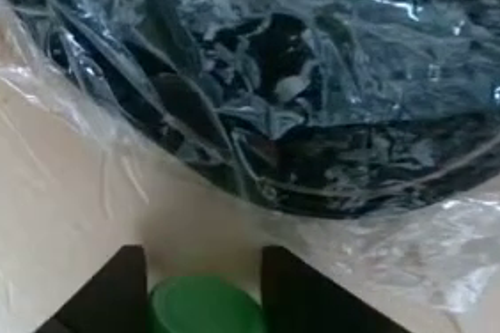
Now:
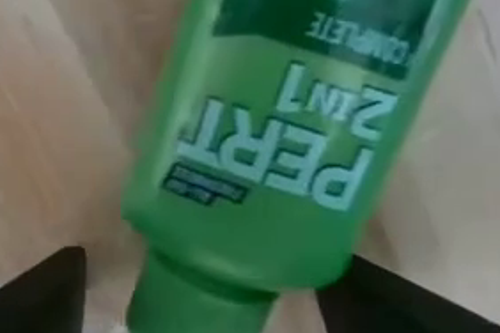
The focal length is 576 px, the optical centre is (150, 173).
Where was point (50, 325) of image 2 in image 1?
on the gripper
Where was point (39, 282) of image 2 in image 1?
on the gripper
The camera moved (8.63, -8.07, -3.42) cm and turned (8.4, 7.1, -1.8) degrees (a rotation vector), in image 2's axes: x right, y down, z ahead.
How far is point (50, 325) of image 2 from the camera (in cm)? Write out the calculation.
Match in image 1: it moves with the camera, so can't triangulate
Depth: about 8.1 cm
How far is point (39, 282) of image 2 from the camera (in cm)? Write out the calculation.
Match in image 1: it moves with the camera, so can't triangulate
Depth: about 8.7 cm
